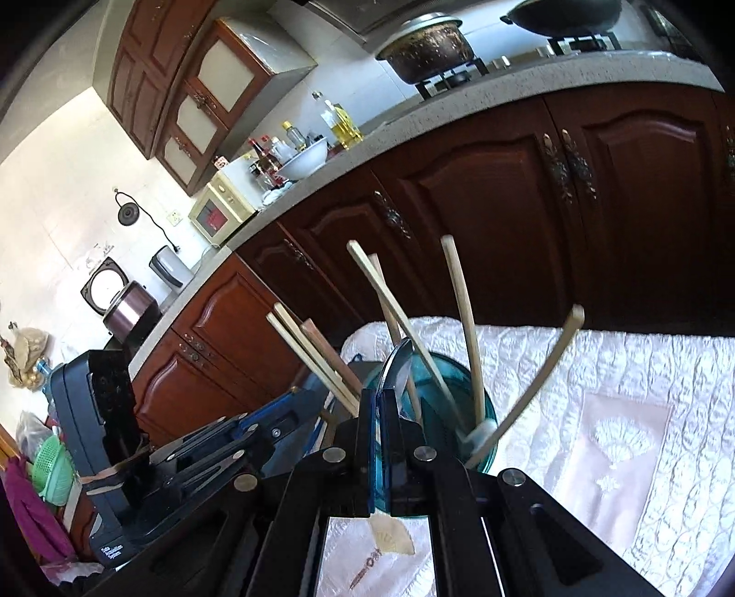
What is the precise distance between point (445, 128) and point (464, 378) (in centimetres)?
44.5

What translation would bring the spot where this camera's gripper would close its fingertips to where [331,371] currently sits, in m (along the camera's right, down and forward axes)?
(-0.029, -0.003, 0.078)

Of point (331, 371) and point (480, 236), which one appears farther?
point (480, 236)

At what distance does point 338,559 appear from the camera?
9.46 inches

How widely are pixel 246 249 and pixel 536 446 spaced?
3.534ft

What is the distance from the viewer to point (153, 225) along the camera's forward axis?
113.7 cm

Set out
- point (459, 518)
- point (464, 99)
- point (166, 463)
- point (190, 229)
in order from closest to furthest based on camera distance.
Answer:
1. point (459, 518)
2. point (166, 463)
3. point (464, 99)
4. point (190, 229)

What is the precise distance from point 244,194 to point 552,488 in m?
1.324

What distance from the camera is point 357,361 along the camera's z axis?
1.381 feet

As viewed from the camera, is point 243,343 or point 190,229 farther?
point 190,229

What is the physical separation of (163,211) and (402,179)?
142.5cm

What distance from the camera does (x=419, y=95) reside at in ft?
2.421

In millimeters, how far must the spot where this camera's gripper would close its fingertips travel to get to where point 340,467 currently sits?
54

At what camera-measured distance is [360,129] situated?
3.034ft

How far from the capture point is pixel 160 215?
116.8 cm

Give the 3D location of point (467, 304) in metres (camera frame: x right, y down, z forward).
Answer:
(0.043, -0.009, 0.119)

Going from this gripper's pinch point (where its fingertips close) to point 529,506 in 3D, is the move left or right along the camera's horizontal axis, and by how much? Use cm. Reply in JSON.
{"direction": "right", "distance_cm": 4.0}

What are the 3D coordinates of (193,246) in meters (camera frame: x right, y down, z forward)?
(-0.989, -0.446, 1.324)

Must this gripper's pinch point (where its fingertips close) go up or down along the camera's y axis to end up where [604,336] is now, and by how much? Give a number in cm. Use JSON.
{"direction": "up", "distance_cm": 2.7}

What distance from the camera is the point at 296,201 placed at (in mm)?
681

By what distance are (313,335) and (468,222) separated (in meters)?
0.486

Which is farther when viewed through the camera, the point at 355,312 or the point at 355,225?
the point at 355,312

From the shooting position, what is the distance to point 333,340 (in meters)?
1.295

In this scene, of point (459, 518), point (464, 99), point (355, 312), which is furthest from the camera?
point (355, 312)

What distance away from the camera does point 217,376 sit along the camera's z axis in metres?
0.982

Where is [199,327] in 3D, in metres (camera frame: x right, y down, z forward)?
(-0.644, 0.005, 0.931)
